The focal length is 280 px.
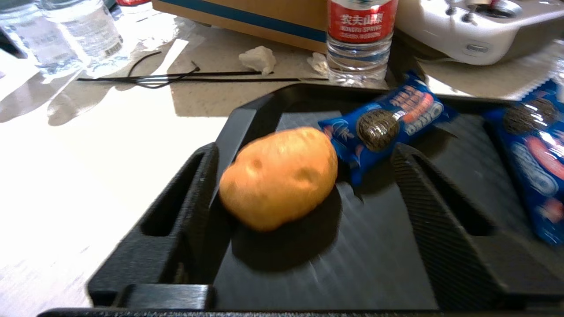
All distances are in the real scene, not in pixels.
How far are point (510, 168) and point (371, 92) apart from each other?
13.8 centimetres

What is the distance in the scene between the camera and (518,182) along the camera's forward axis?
0.702 feet

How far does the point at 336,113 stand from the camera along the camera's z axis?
301 millimetres

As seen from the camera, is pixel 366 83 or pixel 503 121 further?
pixel 366 83

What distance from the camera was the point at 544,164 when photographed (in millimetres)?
195

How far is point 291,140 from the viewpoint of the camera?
0.655 ft

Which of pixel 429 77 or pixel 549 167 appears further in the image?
pixel 429 77

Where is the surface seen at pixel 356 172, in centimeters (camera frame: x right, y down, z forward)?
(5.8, 1.1, 23.0)

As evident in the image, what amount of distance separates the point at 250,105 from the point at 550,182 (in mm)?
249

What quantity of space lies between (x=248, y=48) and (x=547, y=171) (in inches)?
14.55

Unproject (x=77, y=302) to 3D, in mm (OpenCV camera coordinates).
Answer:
(-155, 107, 209)

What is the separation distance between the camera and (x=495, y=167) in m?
0.233

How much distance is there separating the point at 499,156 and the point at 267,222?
0.672 ft

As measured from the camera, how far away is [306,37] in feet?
1.270

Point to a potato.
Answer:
(278, 177)

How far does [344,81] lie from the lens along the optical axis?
32.4 centimetres

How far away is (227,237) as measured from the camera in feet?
0.701
